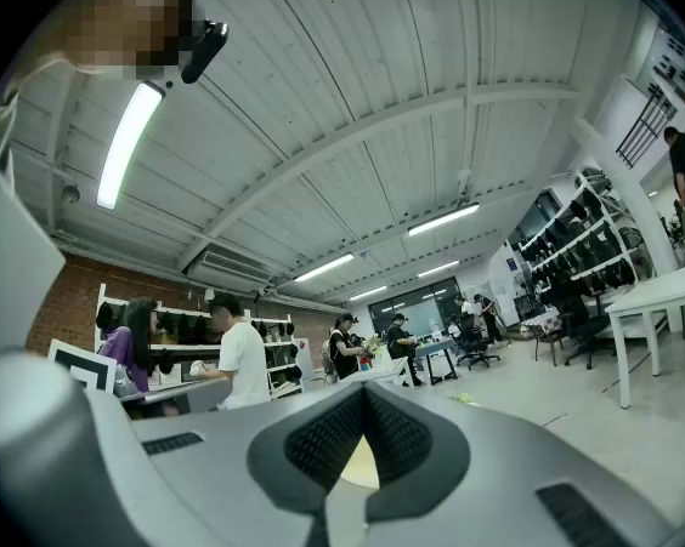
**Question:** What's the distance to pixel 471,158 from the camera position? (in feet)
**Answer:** About 6.3 feet

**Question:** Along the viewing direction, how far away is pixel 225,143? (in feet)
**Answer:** About 4.6 feet

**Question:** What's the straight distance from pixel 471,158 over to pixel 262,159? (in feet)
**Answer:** About 8.4 feet

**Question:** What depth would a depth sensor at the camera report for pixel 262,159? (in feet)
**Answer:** About 5.4 feet

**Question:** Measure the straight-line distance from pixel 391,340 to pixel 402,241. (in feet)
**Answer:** About 6.7 feet

